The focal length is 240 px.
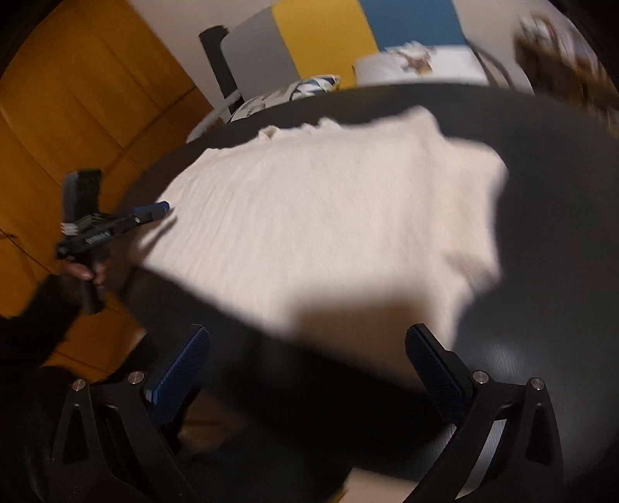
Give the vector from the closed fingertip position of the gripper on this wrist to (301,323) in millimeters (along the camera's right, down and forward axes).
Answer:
(-3, 9, 32)

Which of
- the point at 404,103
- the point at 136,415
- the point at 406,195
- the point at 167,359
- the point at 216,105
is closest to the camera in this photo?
the point at 136,415

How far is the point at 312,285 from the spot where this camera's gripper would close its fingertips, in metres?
0.042

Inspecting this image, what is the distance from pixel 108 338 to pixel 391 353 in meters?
1.554

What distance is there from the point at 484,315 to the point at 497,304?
1.3 centimetres

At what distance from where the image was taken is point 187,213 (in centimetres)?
29.1

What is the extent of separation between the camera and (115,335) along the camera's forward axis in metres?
1.046

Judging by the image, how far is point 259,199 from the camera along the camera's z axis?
0.755 feet

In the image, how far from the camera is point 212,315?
212mm

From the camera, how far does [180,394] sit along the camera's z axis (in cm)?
7.2

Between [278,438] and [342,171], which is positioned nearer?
[278,438]

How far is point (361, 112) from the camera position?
0.309 m

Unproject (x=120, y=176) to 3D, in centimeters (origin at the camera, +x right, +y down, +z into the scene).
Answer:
(-102.7, -45.7, 97.5)

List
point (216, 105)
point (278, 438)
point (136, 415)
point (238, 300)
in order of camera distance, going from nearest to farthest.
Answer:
point (136, 415), point (278, 438), point (238, 300), point (216, 105)

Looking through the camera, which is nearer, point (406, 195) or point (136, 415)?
point (136, 415)

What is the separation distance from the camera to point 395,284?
0.140m

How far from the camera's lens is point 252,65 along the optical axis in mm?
887

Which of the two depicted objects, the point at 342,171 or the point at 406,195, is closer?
the point at 406,195

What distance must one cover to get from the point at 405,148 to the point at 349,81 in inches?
36.79

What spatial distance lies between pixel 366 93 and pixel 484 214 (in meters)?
0.339

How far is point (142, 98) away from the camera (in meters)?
0.958

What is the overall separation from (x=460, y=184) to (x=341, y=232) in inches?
4.06

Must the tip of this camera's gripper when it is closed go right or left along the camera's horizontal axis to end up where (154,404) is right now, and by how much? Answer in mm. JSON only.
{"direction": "left", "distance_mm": 49}

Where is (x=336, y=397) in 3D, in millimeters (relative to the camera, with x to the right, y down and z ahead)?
(20, 88, 131)

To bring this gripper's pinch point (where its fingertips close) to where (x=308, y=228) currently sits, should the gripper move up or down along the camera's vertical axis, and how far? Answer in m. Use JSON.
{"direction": "up", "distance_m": 0.060}

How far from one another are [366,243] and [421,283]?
0.047 m

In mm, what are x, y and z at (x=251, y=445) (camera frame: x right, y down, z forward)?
(-40, 139, 133)
